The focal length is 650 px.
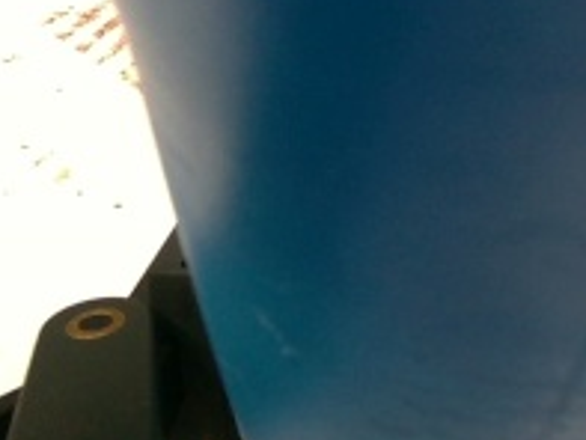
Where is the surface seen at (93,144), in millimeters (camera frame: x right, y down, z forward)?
(-63, -25, 214)

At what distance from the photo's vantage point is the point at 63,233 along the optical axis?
0.637ft

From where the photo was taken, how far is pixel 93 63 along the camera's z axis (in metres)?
0.236

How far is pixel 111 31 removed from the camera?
0.247 meters

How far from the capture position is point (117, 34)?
24.6 centimetres

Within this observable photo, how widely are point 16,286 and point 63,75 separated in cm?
8.5

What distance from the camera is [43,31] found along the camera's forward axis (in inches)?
9.81

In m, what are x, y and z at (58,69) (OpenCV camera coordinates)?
(-0.083, -0.054, 0.236)

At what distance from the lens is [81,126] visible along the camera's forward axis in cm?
21.9

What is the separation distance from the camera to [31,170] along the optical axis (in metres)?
0.209

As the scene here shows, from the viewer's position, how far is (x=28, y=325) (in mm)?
177

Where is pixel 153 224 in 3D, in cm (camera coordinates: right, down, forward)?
(-4.0, 0.1, 19.4)

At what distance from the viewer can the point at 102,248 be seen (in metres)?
0.191

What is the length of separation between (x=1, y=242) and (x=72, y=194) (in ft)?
0.076
